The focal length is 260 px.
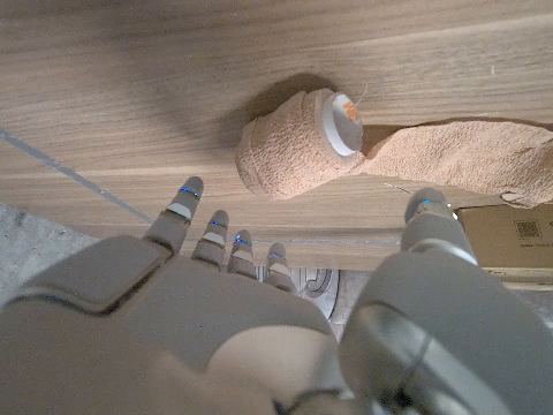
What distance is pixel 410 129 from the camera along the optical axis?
197 mm

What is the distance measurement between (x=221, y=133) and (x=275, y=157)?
81mm

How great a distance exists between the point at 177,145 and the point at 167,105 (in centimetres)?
5.0

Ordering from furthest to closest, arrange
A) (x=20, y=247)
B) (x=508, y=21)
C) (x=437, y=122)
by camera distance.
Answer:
(x=20, y=247)
(x=437, y=122)
(x=508, y=21)

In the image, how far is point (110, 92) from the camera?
182 millimetres

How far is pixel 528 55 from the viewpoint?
14.7 centimetres

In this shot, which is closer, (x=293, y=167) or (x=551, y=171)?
(x=293, y=167)

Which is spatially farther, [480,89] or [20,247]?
[20,247]

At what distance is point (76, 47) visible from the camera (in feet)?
0.497

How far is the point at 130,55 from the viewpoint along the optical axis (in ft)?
0.507

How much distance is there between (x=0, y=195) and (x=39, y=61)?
35.2 centimetres

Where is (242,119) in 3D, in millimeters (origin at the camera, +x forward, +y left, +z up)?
(199, 27, 63)

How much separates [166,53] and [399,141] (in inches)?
6.89

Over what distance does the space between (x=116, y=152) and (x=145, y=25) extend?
149mm

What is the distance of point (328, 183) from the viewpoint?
0.281 meters

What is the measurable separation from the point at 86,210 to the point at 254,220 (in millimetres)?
277

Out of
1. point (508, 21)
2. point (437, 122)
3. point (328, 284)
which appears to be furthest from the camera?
point (328, 284)

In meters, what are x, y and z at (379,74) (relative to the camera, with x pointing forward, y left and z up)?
(0.160, -0.061, 0.074)

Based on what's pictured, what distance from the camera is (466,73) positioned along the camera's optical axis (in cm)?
15.8

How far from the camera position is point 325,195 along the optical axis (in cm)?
30.8

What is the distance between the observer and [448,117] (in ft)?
0.618

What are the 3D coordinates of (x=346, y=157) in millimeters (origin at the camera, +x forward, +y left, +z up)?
(141, -37, 25)

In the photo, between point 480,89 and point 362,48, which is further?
point 480,89
